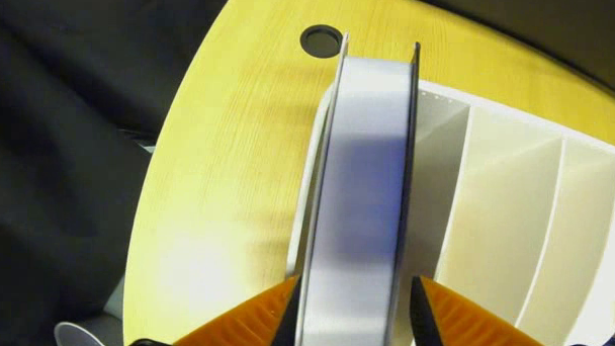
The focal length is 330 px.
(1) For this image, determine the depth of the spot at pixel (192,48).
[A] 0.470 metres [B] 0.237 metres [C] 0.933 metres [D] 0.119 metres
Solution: A
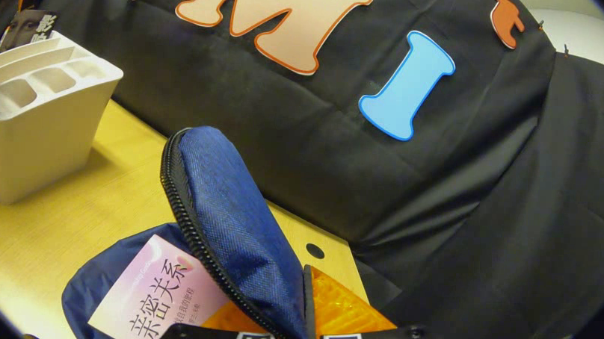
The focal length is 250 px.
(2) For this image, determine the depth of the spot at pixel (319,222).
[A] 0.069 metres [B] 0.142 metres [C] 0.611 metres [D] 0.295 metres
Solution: C
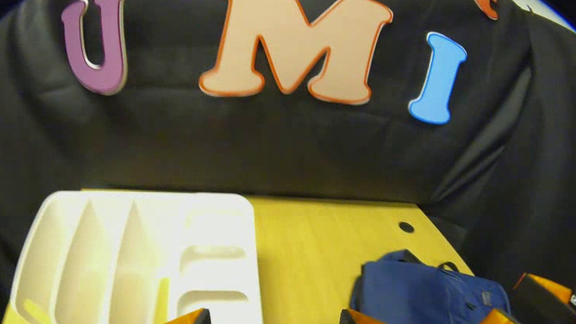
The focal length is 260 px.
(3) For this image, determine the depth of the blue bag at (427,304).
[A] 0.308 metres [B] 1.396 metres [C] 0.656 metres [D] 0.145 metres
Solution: A
